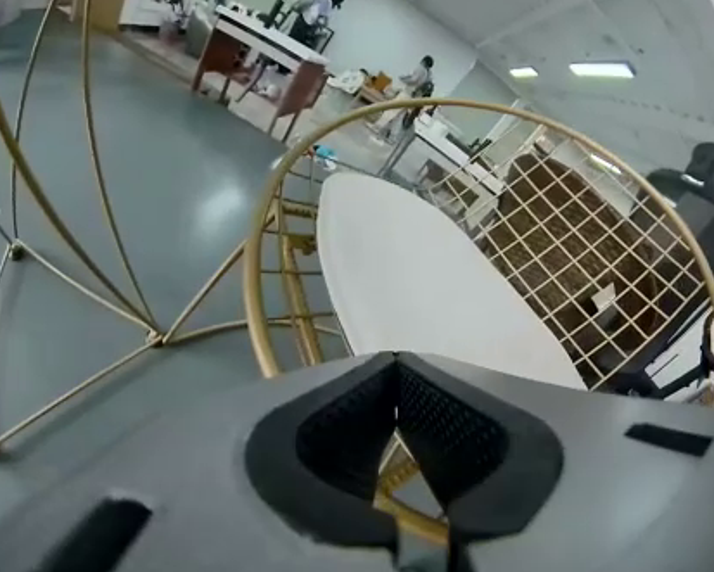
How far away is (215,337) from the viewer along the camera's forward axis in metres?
0.589

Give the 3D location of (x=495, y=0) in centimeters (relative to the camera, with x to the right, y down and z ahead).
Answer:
(188.5, -397.4, 196.3)

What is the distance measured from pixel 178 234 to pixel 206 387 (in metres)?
0.430

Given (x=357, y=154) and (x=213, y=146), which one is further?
(x=357, y=154)

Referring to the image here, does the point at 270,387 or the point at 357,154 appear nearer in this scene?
the point at 270,387

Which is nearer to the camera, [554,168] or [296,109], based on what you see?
[554,168]

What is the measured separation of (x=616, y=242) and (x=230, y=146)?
4.446 feet

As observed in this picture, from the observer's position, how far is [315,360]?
206 millimetres

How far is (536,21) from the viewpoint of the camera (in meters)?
1.701

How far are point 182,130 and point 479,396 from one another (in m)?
1.321

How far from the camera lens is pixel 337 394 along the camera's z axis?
0.085m

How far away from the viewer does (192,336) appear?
22.01 inches

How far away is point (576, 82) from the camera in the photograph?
7.998ft

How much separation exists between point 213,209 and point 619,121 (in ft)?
17.733

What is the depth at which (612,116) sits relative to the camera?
94.93 inches

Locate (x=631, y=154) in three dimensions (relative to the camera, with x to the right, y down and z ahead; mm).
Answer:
(5028, -2135, 2803)

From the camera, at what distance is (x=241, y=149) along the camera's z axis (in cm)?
103.6
